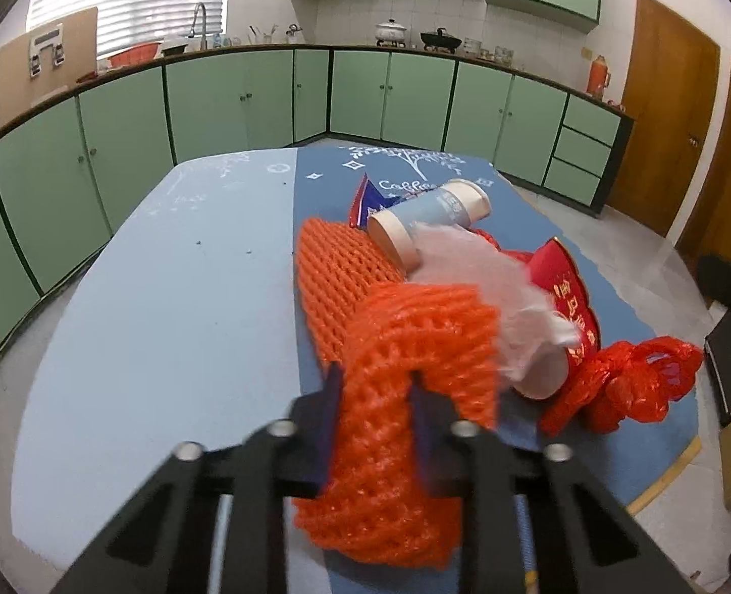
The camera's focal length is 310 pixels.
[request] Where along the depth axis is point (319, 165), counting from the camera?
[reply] 0.402 metres
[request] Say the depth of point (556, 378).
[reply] 0.134 metres
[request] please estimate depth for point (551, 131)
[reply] 1.482 metres
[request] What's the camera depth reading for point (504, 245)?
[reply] 0.290 metres
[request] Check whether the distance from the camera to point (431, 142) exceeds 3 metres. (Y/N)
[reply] N
